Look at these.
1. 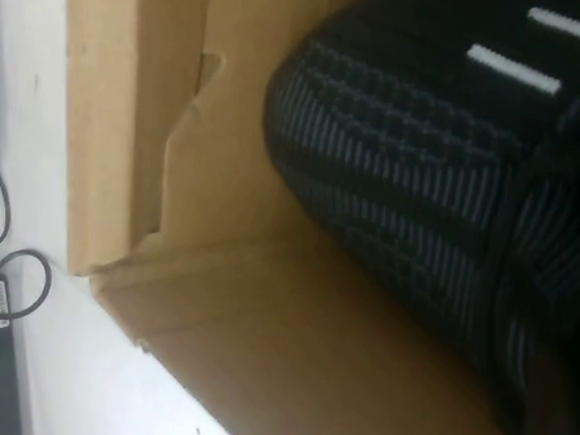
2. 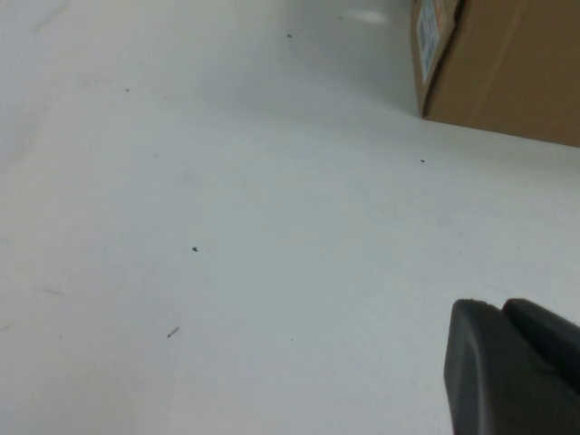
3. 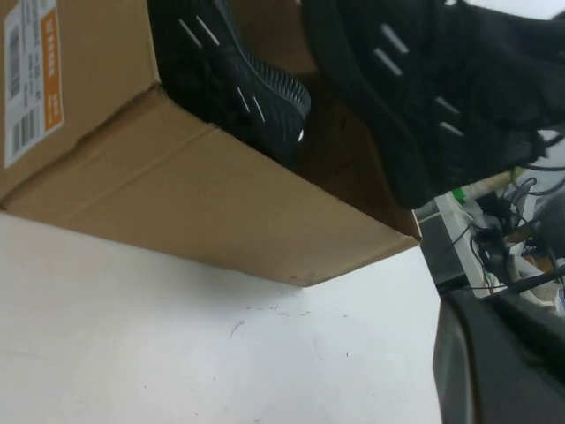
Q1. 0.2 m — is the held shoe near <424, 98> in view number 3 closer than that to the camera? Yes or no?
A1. no

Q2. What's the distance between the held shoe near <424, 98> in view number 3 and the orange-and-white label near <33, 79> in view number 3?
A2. Looks like 0.241 m.

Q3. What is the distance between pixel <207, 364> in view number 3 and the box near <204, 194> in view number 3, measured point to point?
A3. That's roughly 0.132 m.

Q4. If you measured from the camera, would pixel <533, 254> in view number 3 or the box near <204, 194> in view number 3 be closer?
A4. Closer: the box near <204, 194> in view number 3

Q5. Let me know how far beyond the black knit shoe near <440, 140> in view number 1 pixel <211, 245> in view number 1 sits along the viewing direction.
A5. Estimated 0.063 m.

